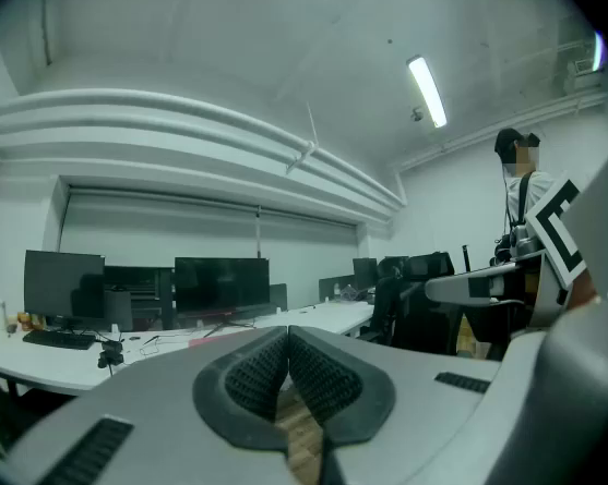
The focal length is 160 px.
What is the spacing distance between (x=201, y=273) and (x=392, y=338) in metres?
1.472

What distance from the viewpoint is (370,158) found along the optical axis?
124.19 inches

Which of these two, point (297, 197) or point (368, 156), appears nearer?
point (297, 197)

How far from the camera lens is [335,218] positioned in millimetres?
2445

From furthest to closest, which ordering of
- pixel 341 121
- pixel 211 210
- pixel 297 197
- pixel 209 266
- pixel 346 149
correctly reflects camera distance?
pixel 346 149 > pixel 341 121 > pixel 297 197 > pixel 211 210 > pixel 209 266

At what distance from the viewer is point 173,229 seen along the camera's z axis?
1159 mm

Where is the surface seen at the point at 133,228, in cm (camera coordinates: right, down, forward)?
(-135.5, -12.4, 94.1)

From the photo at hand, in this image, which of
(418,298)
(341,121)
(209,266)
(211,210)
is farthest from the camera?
(341,121)

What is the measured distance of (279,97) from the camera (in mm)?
1763

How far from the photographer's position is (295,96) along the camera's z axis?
1.784m

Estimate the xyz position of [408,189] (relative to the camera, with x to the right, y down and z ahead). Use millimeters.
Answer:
(2240, -1135, 3191)

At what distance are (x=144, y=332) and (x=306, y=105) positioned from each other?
9.720 ft

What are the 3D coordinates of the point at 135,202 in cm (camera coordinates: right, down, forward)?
(-139.0, -35.2, 97.3)

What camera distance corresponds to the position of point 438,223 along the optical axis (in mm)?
2746

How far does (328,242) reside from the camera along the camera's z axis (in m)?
2.385

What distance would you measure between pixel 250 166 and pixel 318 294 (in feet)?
5.427

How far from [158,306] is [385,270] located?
1.893 m

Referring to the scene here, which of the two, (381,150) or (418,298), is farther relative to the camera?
(381,150)

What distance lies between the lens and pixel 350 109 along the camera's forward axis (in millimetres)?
2040

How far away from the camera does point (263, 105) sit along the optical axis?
1.742 m

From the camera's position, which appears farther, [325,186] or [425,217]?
[425,217]

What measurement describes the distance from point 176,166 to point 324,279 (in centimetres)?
179.2

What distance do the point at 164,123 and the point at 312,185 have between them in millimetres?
1534
